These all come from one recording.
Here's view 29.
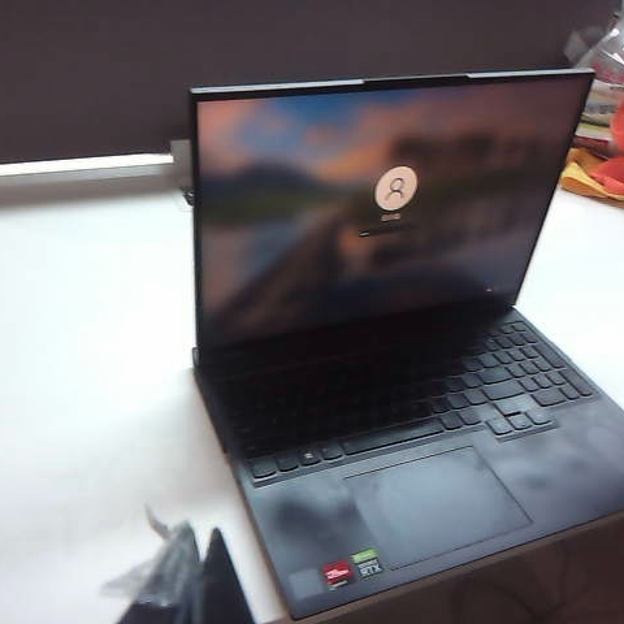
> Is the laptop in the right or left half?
right
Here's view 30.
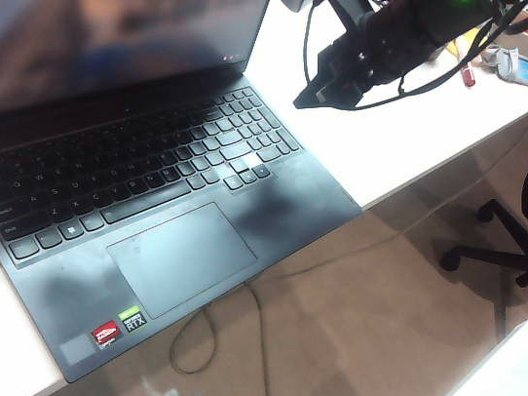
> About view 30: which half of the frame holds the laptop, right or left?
left
